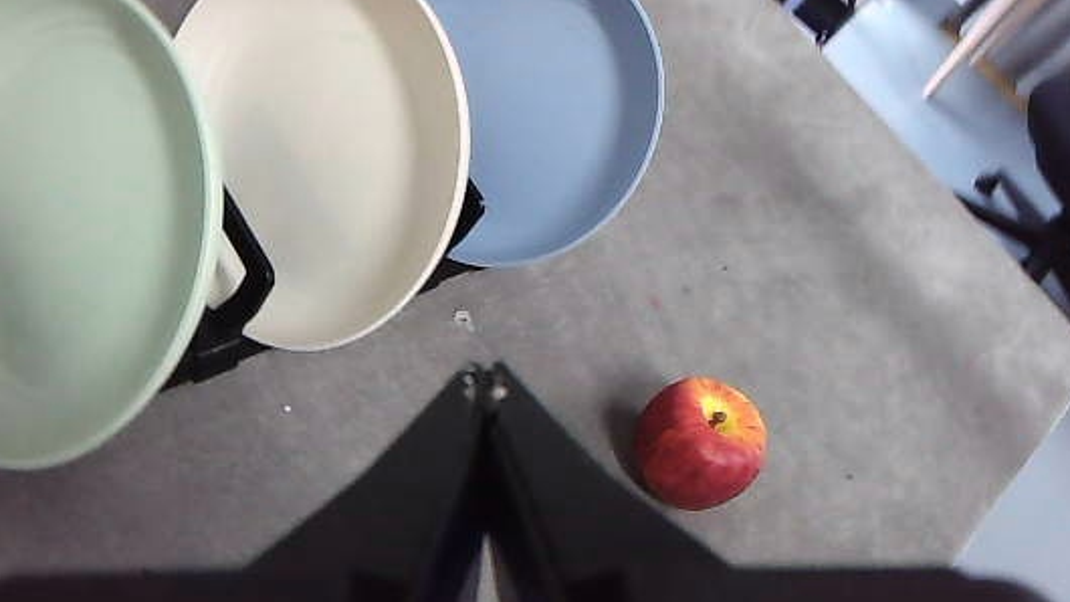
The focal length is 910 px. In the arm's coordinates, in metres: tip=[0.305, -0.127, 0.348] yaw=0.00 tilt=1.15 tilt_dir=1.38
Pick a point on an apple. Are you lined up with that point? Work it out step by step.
Apple: at (699, 435)
Where the gripper would land if lowered straight down: below the image
Gap right in the image ≈ 0.250 m
Gap up in the image ≈ 0.195 m
Image right, in the arm's axes = (cos(yaw), sin(yaw)) = (cos(0.00), sin(0.00)) = (1.000, 0.000)
Image up, in the arm's axes = (-sin(yaw), cos(yaw)) = (0.000, 1.000)
Move = gap right · image right + gap up · image up = 0.250 · (1.000, 0.000) + 0.195 · (0.000, 1.000) = (0.250, 0.195) m
Target = tip + move = (0.305, -0.127) + (0.250, 0.195) = (0.555, 0.068) m
Length of the move = √(0.250² + 0.195²) = 0.317 m
Lined up (within 0.02 m)? 0.317 ≥ 0.02, so no
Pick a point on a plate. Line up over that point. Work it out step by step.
Plate: at (45, 166)
Where the gripper would land if lowered straight down: below the image
Gap right in the image ≈ -0.109 m
Gap up in the image ≈ 0.224 m
Image right, in the arm's axes = (cos(yaw), sin(yaw)) = (cos(0.00), sin(0.00)) = (1.000, 0.000)
Image up, in the arm's axes = (-sin(yaw), cos(yaw)) = (0.000, 1.000)
Move = gap right · image right + gap up · image up = -0.109 · (1.000, 0.000) + 0.224 · (0.000, 1.000) = (-0.109, 0.224) m
Target = tip + move = (0.305, -0.127) + (-0.109, 0.224) = (0.196, 0.097) m
Length of the move = √((-0.109)² + 0.224²) = 0.249 m
Lined up before moving (within 0.02 m)? 0.249 ≥ 0.02, so no
